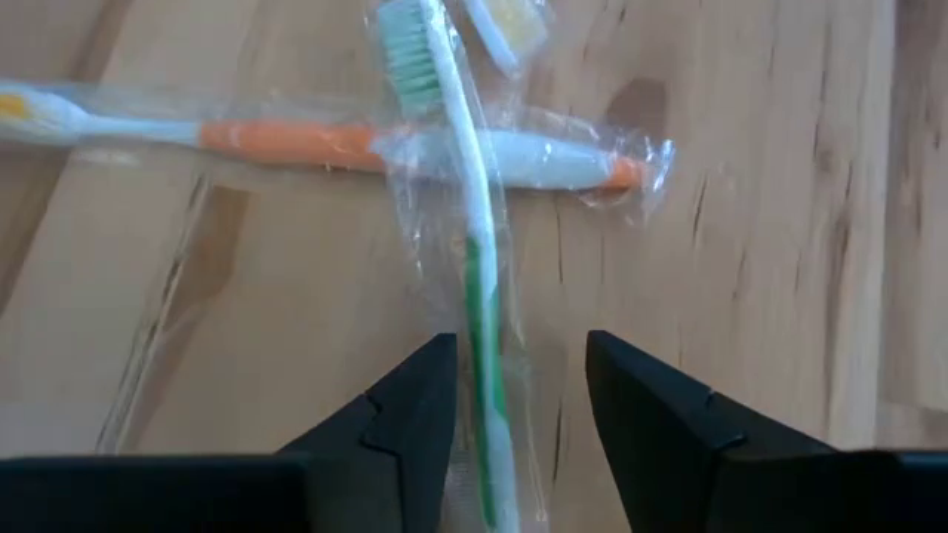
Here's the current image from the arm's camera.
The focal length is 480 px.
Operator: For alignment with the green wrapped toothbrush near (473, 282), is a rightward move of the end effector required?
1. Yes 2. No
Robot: 2
